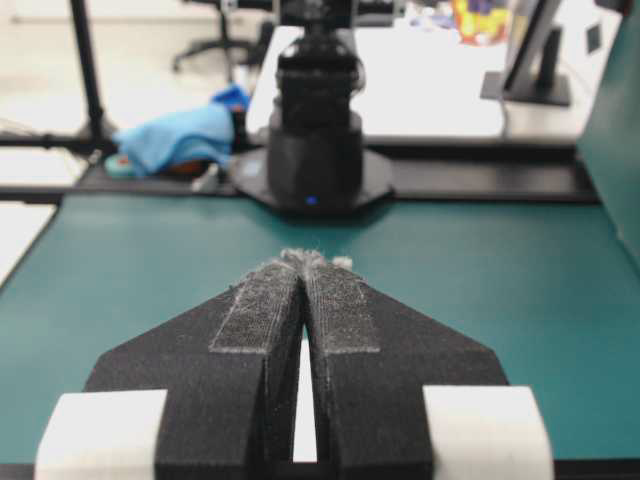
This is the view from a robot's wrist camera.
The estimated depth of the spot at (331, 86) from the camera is 70.5 cm.
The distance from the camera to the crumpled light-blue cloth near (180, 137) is 85.3 cm.
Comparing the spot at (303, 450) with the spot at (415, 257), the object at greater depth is the spot at (415, 257).
